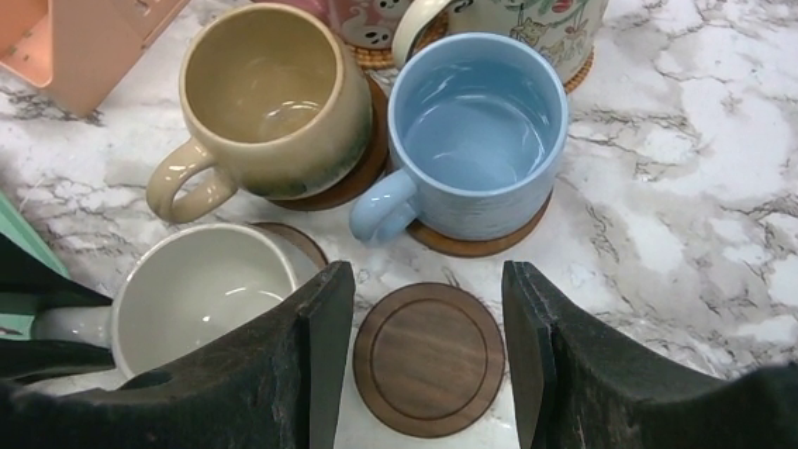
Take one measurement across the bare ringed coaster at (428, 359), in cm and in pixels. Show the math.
Physical size: about 9.0 cm
Opposite edges: (428, 282), (428, 438)
Apparent size = 438 - 282 = 156 px
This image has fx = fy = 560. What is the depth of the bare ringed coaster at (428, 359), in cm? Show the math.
Depth = focal length * physical size / apparent size = 560 * 9.0 / 156 = 32.3 cm
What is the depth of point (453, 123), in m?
0.364
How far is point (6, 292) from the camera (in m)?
0.214
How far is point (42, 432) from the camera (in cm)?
3.9
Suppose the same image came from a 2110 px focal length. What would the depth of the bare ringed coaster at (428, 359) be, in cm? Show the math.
Depth = focal length * physical size / apparent size = 2110 * 9.0 / 156 = 121.7 cm
